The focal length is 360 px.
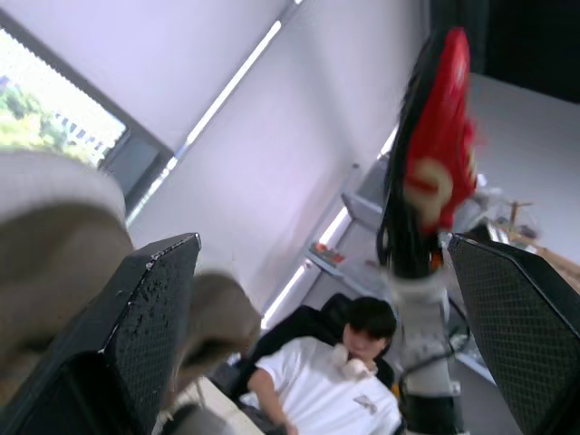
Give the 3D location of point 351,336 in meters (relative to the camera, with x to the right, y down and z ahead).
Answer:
(0.197, 0.399, 1.206)

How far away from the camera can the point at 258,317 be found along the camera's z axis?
0.27 m

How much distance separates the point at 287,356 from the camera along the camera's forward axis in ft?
4.12

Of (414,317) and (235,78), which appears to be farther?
(235,78)

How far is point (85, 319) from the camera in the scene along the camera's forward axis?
0.201 ft

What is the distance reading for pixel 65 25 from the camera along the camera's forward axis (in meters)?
0.82

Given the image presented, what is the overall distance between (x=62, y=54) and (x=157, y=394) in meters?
1.02

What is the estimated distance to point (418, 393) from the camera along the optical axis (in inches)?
13.96

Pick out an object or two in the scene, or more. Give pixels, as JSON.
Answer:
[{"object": "red shoe", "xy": [439, 136]}]

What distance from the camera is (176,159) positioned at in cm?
119.9

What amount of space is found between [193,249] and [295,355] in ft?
4.11

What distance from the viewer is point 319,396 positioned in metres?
1.19

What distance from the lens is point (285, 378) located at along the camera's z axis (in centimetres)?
121.0

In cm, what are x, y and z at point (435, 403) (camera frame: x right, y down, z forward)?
(14.1, 18.3, 35.0)

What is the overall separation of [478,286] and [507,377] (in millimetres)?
21

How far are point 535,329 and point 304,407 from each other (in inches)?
49.02

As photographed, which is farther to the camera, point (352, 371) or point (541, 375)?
point (352, 371)

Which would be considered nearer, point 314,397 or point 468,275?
point 468,275
